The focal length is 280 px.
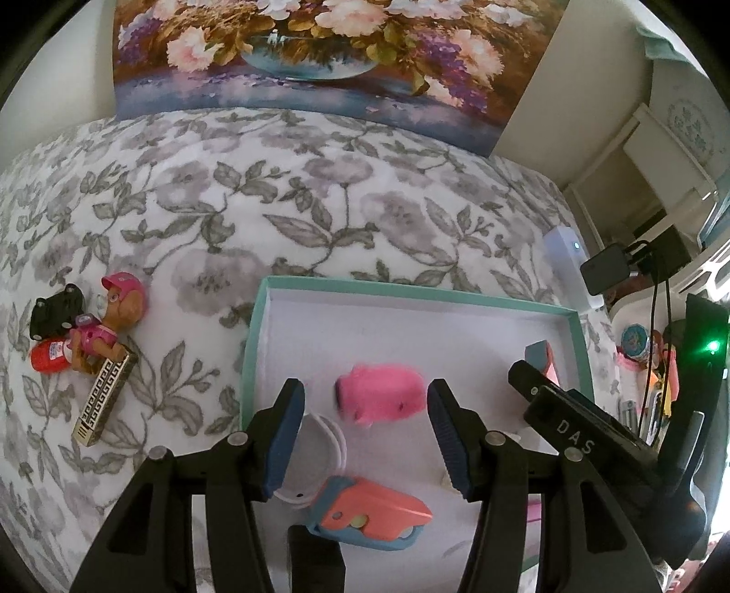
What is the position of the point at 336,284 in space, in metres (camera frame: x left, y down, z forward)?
(0.018, -0.019, 0.178)

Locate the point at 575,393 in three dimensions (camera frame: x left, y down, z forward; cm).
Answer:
(-18.3, 6.9, 18.5)

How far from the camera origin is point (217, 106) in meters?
0.265

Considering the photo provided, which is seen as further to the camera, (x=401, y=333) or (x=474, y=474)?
(x=401, y=333)

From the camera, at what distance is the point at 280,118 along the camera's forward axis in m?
0.276

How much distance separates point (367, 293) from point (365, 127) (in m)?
0.250

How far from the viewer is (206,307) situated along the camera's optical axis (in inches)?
6.96

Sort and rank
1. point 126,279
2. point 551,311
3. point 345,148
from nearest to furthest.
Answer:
1. point 126,279
2. point 551,311
3. point 345,148

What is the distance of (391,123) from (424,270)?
23.3 centimetres

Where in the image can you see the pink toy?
(377,393)

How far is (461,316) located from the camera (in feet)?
0.723

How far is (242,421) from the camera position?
0.134m

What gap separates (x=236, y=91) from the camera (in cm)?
25.2

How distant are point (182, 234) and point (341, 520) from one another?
23.3 cm

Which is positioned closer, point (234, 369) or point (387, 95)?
point (234, 369)

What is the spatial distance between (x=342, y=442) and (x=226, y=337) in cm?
10.2

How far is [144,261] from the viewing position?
174mm

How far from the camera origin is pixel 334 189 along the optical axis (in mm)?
245
